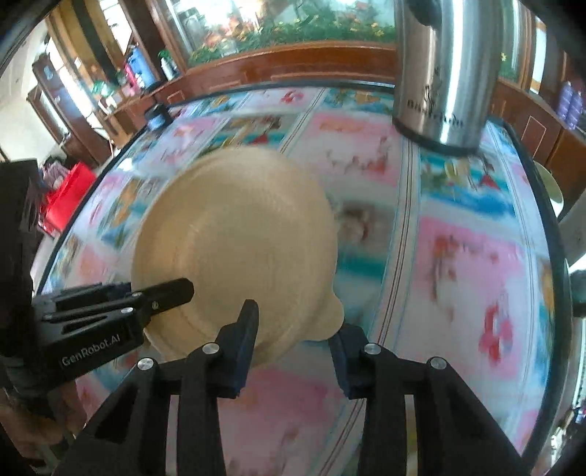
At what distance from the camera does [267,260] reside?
138mm

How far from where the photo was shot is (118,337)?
0.07 m

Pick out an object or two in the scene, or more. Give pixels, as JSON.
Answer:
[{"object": "steel kettle", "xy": [443, 73]}]

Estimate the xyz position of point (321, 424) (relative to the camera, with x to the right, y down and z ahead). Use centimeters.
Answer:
(2.0, 11.5, 11.3)

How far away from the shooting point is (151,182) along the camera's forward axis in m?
0.29

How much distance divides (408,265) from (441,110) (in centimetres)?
16.6

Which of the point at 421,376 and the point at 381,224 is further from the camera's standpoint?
the point at 381,224

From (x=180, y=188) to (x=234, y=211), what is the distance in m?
0.05

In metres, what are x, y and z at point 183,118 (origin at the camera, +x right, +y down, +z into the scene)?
(-0.233, -0.281, 0.393)

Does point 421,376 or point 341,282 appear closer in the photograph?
point 421,376

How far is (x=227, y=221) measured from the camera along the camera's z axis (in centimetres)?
15.7

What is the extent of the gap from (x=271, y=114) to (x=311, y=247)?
0.28 metres

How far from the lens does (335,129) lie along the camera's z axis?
253mm

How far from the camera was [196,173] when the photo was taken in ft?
0.50

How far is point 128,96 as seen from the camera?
117.1 centimetres

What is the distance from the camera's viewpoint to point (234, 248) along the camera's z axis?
0.15 m

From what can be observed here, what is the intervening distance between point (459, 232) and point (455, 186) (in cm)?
5.7

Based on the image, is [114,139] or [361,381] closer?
[361,381]
